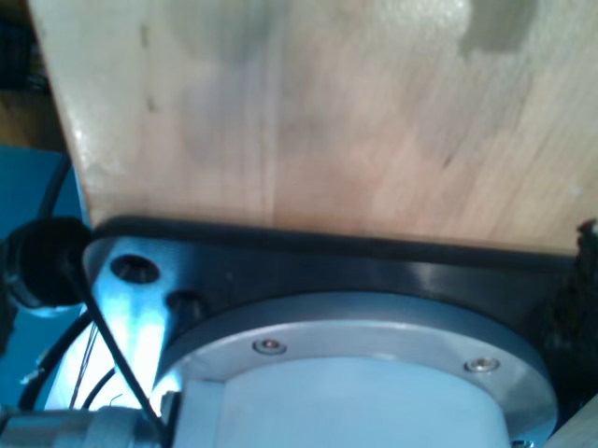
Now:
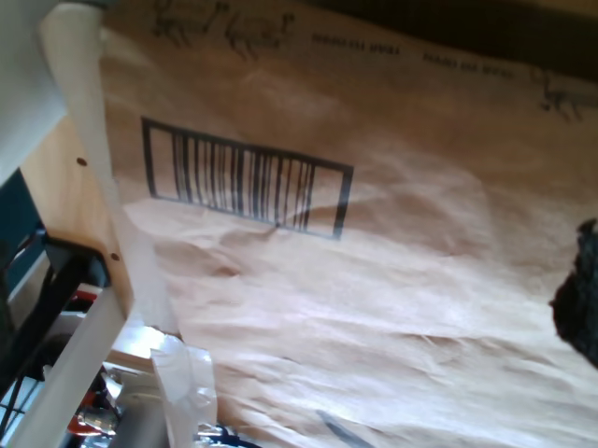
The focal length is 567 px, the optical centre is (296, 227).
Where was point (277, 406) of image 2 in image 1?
out of view
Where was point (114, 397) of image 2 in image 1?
out of view
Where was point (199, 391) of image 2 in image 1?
out of view
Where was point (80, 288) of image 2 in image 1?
out of view
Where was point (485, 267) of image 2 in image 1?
out of view
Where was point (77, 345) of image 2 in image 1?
out of view
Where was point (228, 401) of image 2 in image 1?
out of view
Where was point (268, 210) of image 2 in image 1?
out of view
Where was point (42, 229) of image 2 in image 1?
out of view
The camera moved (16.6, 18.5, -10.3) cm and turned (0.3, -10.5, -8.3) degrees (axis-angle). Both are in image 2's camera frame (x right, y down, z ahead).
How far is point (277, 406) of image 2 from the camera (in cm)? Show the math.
Same point in image 1: out of view, so can't triangulate
Depth ≈ 41.9 cm
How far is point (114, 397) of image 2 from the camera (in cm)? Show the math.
Same point in image 1: out of view, so can't triangulate
Depth ≈ 66.1 cm
